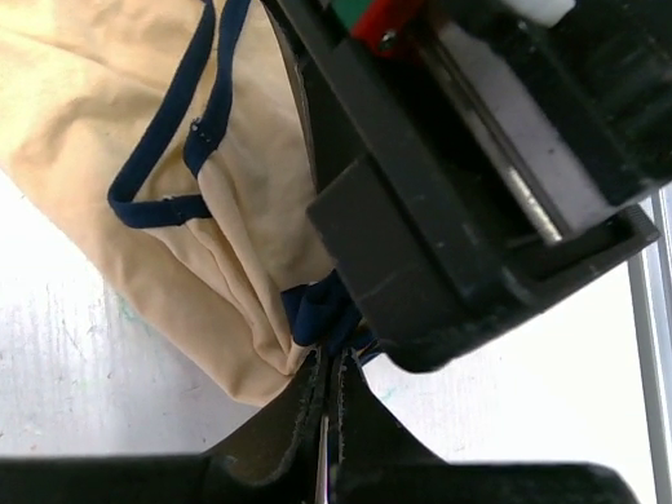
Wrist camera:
nearer the camera? the point at (327,322) or the point at (662,474)
Reply in plain English.
Answer: Looks like the point at (327,322).
Tell me how far into the scene the point at (211,348) sits, measured from the camera. Reply in plain English.
Answer: 156 mm, roughly.
Can you tell how far the point at (51,296) is from the camera? Reply in plain English.
Answer: Its depth is about 165 mm.
What depth would a depth sensor at the camera report for the point at (16,106)? Reply in plain English.
Answer: Roughly 153 mm from the viewpoint.
Depth to the point at (241,328), please. Reply in plain English.
Answer: 161 mm or so.
